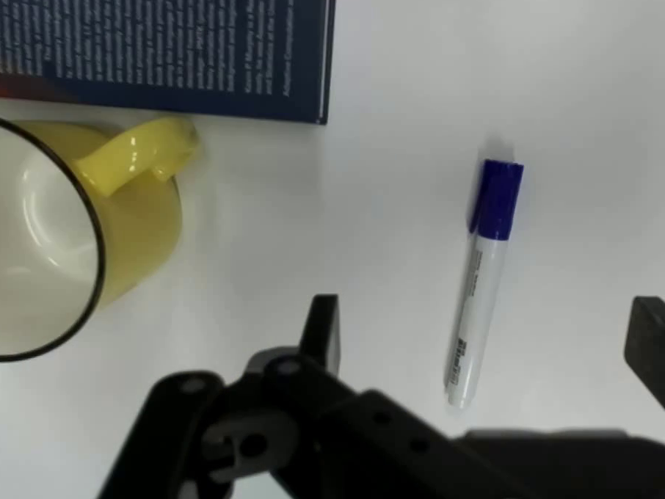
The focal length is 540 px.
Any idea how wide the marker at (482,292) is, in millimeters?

roughly 18 millimeters

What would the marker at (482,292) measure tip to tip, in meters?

roughly 0.138 meters

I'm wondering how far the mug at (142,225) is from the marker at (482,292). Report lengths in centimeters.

roughly 16.1 centimeters

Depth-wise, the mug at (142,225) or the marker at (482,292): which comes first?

the mug

